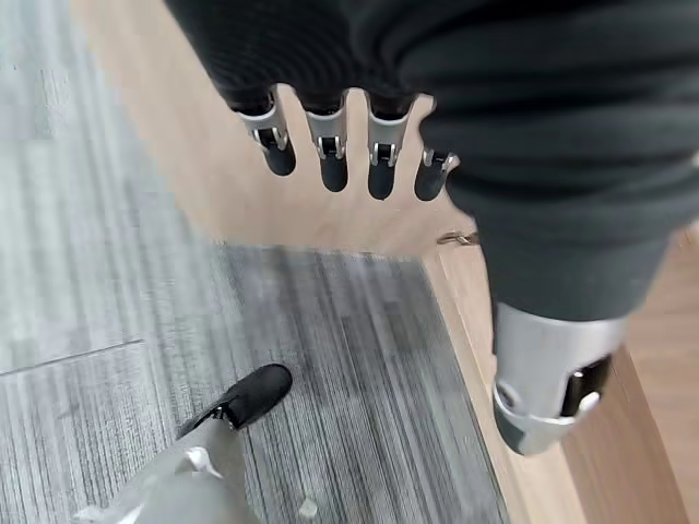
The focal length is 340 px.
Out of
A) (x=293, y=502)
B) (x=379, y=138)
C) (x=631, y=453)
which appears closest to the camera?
(x=379, y=138)

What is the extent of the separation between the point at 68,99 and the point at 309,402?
0.666 metres

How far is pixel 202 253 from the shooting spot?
0.594 m

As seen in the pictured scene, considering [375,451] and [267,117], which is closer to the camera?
[267,117]

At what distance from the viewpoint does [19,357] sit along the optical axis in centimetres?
49.3

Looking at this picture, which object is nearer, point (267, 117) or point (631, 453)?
point (267, 117)

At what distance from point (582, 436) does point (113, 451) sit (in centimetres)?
78.9

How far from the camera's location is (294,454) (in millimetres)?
568

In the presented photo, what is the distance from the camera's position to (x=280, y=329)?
60.4 centimetres

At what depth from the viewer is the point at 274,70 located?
75mm

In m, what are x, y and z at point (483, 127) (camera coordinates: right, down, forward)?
(0.019, -0.023, 0.052)

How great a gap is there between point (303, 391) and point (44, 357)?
15.02 inches

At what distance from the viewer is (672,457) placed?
25.88 inches

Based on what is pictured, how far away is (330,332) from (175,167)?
0.370 meters

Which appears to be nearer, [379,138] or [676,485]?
[379,138]

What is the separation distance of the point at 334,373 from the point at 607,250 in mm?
592

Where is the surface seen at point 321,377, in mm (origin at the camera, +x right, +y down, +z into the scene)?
(-64, 168, 608)

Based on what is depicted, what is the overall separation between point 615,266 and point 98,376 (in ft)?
2.109

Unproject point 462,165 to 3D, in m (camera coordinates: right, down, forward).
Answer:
(0.019, -0.021, 0.061)

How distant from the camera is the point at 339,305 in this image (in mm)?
644

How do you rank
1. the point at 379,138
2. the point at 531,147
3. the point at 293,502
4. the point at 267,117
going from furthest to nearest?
the point at 293,502, the point at 379,138, the point at 267,117, the point at 531,147

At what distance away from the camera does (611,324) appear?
0.063 meters

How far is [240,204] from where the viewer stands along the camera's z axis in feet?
1.495
